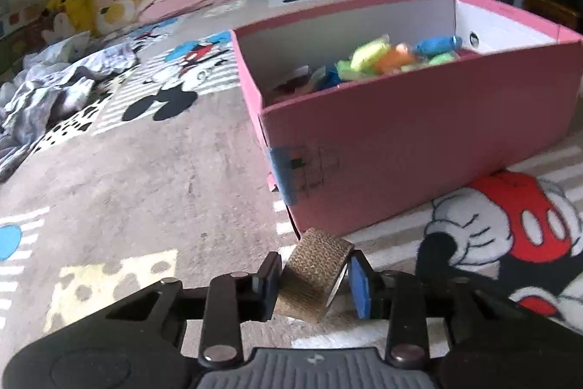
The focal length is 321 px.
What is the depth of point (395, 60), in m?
0.28
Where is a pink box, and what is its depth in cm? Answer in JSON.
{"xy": [424, 136], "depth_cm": 18.0}
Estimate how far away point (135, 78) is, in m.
0.56
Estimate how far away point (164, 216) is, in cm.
25.6
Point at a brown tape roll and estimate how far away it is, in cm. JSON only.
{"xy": [313, 275], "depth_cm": 13.4}
